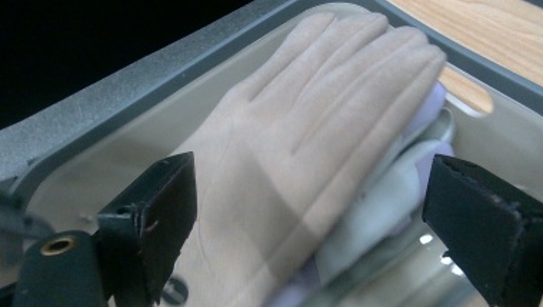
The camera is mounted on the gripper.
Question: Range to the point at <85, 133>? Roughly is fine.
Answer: I'd estimate 20 cm.

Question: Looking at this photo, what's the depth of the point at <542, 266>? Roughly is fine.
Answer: Maybe 6 cm.

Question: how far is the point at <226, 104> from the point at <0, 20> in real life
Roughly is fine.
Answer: About 101 cm, straight-line.

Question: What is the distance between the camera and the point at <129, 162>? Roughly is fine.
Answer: Close to 22 cm.

